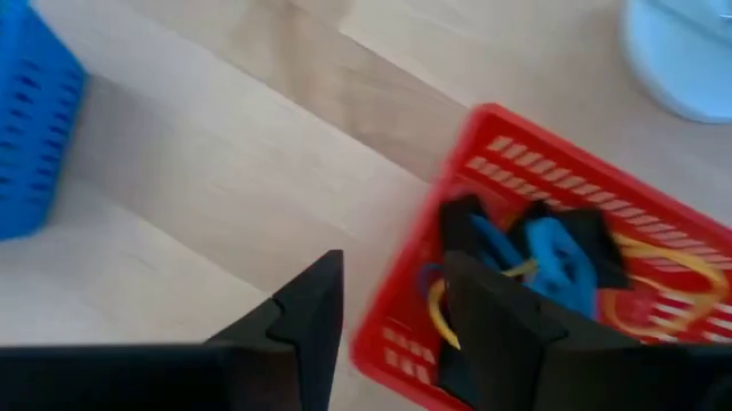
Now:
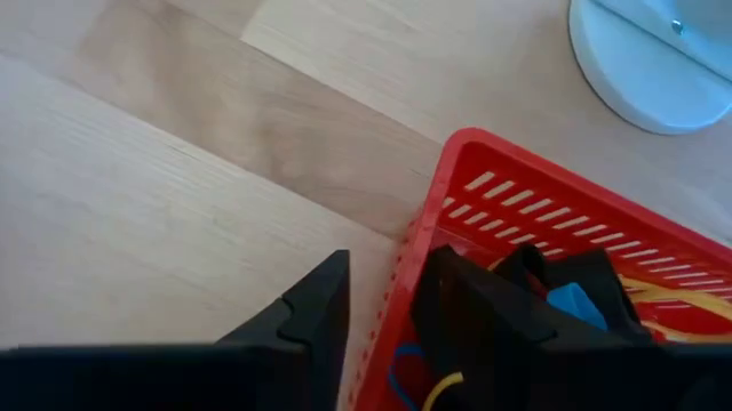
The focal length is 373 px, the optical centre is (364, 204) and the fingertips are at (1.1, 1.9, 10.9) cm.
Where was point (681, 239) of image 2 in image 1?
[671, 210]
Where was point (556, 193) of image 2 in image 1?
[559, 159]
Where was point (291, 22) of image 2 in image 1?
[375, 16]
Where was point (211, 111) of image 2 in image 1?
[313, 81]
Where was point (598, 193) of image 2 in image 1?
[597, 164]
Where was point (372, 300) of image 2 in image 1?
[408, 227]
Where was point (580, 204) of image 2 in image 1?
[579, 170]
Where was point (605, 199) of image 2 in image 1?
[603, 169]
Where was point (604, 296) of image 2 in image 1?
[592, 243]
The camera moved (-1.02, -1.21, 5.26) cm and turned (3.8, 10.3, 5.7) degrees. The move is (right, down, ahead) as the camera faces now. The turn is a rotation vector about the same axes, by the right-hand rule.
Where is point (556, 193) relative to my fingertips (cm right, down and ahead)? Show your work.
In image 1: (559, 159)
Lens distortion: small
Without the rotation = (559, 159) rotated by (-3.8, -10.3, -5.7) degrees = (476, 172)
Parallax in x = 476 - 556 = -80 px
Pixels from centre = 476 - 364 = 112 px
Depth = (focal length * move right - pixels from centre * move ahead) / parallax = (373 * (-1.02) - 112 * 5.26) / (-80) = (-380.46 - 589.12) / (-80) = -969.58 / (-80) = 12.1 cm
Right of the camera = (x - centre x) * depth / focal length = (556 - 364) * 12.1 / 373 = 6.2 cm
Down from the camera = (y - centre y) * depth / focal length = (193 - 204) * 12.1 / 373 = -0.4 cm
Offset = (right, down, depth) - fingertips = (6.2, -0.4, 12.1) - (1.1, 1.9, 10.9) = (5.1, -2.3, 1.2) cm
If I closed now, would that point be between the fingertips? no
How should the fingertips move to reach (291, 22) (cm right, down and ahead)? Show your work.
In image 1: (375, 16)
Lens distortion: small
Without the rotation = (375, 16) rotated by (-3.8, -10.3, -5.7) degrees = (291, 47)
Parallax in y = 47 - 22 = 25 px
Pixels from centre = 47 - 204 = -157 px
Depth = (focal length * move down - pixels from centre * move ahead) / parallax = (373 * (-1.21) - (-157) * 5.26) / 25 = (-451.33 - (-825.82)) / 25 = 374.49 / 25 = 15.0 cm
Right of the camera = (x - centre x) * depth / focal length = (291 - 364) * 15.0 / 373 = -2.9 cm
Down from the camera = (y - centre y) * depth / focal length = (22 - 204) * 15.0 / 373 = -7.3 cm
Offset = (right, down, depth) - fingertips = (-2.9, -7.3, 15.0) - (1.1, 1.9, 10.9) = (-4.0, -9.2, 4.1) cm
If I closed now, would that point be between the fingertips? no
